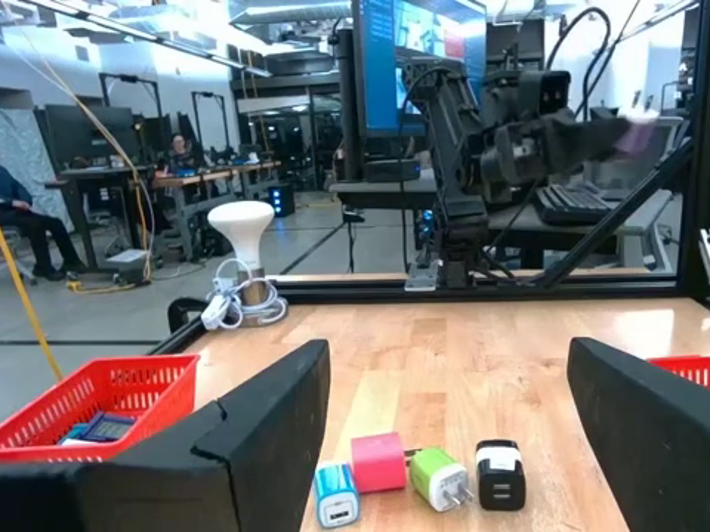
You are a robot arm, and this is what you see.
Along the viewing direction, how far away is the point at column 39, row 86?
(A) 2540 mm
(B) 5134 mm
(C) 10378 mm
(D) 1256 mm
B
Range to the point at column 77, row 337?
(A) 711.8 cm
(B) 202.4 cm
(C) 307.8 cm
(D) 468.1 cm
C
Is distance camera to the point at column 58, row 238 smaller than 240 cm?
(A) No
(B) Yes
A
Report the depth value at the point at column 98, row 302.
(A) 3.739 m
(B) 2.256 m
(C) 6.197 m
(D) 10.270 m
A
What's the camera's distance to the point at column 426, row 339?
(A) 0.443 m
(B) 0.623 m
B
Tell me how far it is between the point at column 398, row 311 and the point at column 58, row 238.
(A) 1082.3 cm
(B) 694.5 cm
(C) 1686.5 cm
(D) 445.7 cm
D
